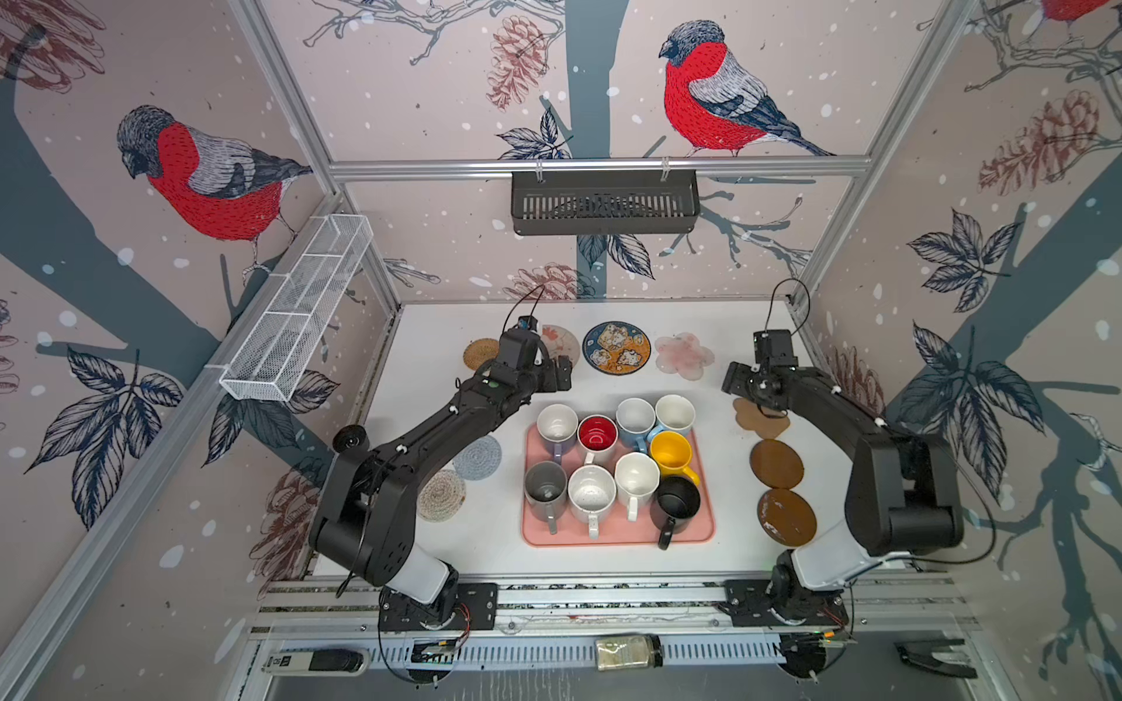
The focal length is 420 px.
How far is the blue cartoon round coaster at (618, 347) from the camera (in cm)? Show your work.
Actual size ~ 18.3 cm
Opposite edges: (583, 347), (652, 347)
Size in pixels = 652 - 583 = 69 px
Distance = focal length * actual size / size in pixels = 420 * 18.3 / 69 = 111.4 cm
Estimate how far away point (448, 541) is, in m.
0.832
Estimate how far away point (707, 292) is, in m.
1.267
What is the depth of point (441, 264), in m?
1.182
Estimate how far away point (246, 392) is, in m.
0.668
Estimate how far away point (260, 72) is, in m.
0.775
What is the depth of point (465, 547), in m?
0.819
